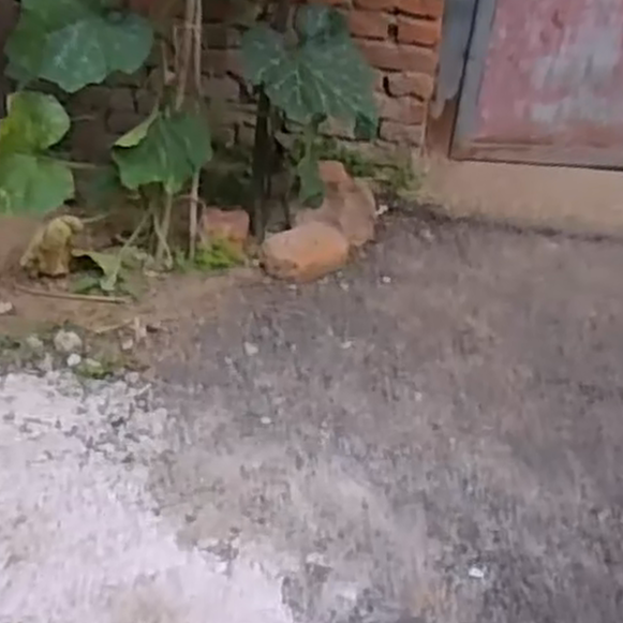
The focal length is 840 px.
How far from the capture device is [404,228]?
2142 mm

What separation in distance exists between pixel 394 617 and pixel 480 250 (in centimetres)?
120.5

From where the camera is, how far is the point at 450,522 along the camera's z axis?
50.96 inches

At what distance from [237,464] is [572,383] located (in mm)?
719

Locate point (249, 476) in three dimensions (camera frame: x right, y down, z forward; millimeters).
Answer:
(-99, 263, 1332)

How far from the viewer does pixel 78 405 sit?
4.683ft

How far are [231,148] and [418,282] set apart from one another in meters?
0.760

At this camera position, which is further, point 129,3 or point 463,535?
point 129,3

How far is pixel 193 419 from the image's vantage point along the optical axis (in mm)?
1428

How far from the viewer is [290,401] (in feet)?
4.924

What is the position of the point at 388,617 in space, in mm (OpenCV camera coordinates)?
(103, 408, 1119)

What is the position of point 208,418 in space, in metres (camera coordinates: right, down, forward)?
(-0.177, 0.184, 1.433)

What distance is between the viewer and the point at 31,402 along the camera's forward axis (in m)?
1.424

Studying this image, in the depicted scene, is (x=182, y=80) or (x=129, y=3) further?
(x=129, y=3)

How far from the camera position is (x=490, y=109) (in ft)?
8.232

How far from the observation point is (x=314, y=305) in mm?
1786

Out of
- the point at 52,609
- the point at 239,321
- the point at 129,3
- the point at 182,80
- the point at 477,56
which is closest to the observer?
the point at 52,609

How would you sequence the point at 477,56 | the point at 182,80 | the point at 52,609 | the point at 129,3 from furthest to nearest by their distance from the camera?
the point at 477,56
the point at 129,3
the point at 182,80
the point at 52,609

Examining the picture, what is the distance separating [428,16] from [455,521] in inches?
58.25

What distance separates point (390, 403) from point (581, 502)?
1.203ft

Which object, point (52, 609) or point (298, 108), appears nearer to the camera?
point (52, 609)

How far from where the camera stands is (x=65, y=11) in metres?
1.600

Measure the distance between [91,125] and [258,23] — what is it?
0.550 m
